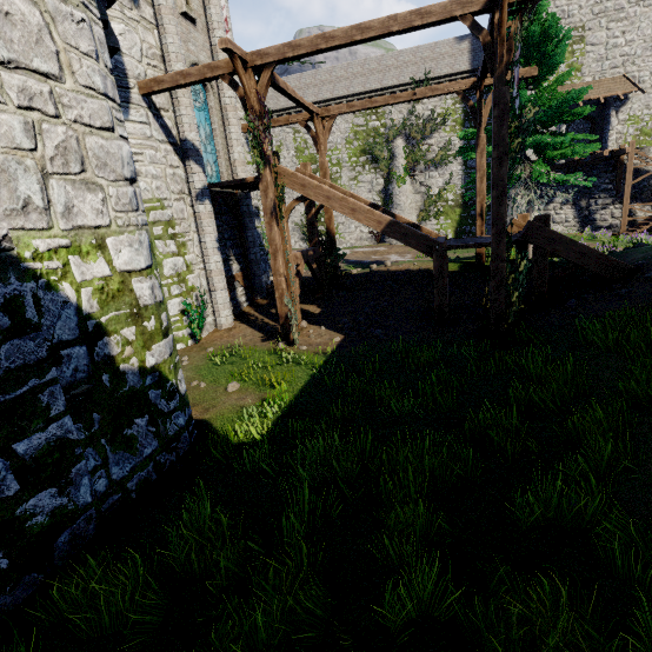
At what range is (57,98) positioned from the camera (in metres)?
4.55

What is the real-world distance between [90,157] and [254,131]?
18.4ft

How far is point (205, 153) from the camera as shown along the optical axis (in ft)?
46.5

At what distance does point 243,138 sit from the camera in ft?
54.0

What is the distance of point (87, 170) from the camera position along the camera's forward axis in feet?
16.0

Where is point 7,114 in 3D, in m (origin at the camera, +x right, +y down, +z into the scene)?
(-3.31, -2.19, 4.05)

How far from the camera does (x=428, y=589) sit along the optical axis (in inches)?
133

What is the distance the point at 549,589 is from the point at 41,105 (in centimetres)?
700

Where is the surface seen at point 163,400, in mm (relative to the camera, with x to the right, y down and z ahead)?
(-2570, 1186, 6002)

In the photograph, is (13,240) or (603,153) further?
(603,153)

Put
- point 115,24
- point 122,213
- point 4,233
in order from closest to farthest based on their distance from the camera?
point 4,233
point 122,213
point 115,24

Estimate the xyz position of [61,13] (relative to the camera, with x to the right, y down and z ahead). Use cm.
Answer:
(-314, -371, 464)

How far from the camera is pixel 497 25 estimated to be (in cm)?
815

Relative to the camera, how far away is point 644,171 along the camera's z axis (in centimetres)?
2739

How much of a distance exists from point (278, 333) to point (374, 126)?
97.0ft

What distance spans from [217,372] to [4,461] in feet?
20.2

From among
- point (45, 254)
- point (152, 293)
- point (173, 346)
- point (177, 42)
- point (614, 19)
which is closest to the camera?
point (45, 254)

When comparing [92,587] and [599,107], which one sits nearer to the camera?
[92,587]

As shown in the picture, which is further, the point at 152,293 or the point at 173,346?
the point at 173,346

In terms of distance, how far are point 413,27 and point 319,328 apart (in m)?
8.36

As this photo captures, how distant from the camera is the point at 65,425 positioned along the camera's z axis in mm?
4508

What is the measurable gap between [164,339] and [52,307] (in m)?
1.82

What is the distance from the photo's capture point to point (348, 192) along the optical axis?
565 inches
